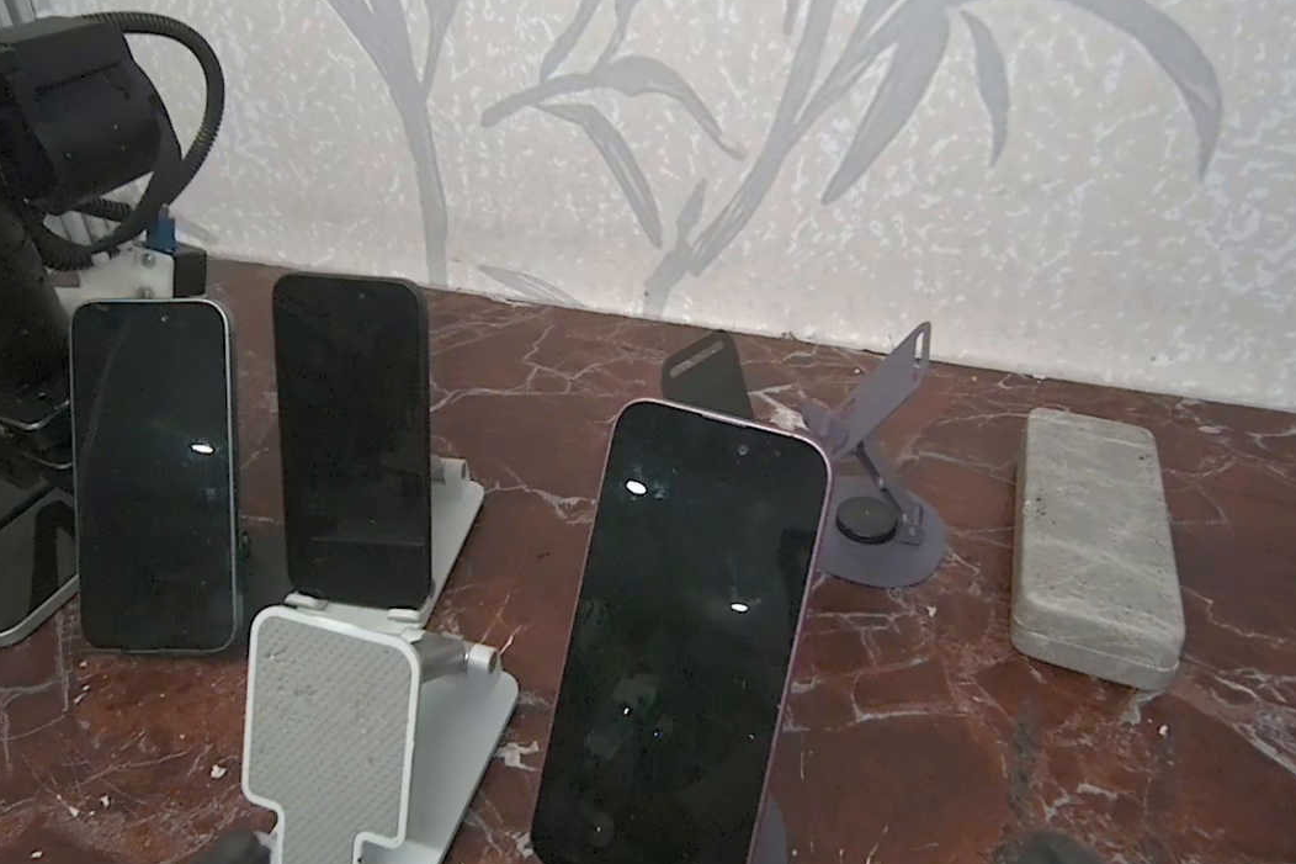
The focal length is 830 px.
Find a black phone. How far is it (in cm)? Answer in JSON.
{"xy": [707, 524], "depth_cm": 25.4}
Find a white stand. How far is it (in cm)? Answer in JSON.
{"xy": [371, 693], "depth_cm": 27.5}
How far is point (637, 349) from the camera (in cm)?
62.4
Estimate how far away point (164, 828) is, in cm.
32.4
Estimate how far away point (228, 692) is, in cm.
37.6
